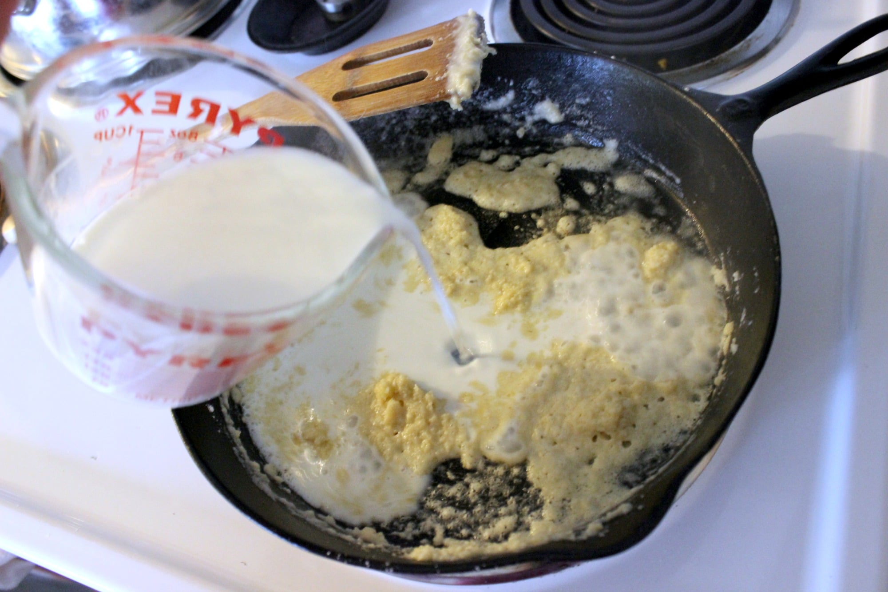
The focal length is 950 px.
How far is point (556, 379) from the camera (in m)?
0.434
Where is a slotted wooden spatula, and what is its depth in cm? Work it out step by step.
Position in the image: (381, 75)
Opposite edges: (240, 117), (482, 37)
Apparent size = sqrt((482 - 240)^2 + (117 - 37)^2) = 255 px
Actual size: about 13.0 cm
Distance from the camera = focal length * actual size / apparent size = 950 * 13.0 / 255 = 48.4 cm
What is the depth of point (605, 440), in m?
0.414
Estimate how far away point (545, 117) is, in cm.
52.1
